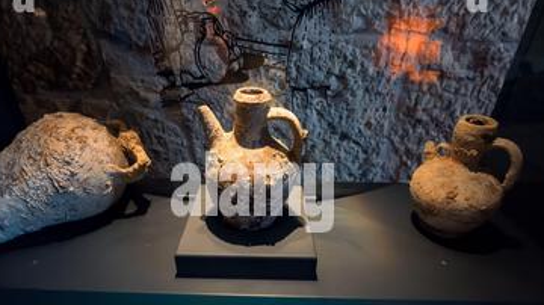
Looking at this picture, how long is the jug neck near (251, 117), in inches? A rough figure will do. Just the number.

4

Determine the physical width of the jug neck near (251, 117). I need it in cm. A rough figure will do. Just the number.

5

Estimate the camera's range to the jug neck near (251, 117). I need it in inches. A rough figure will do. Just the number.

31

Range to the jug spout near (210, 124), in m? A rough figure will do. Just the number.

0.84

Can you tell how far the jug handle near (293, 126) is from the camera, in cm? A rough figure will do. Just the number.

82

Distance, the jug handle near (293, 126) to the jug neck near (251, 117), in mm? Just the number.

79

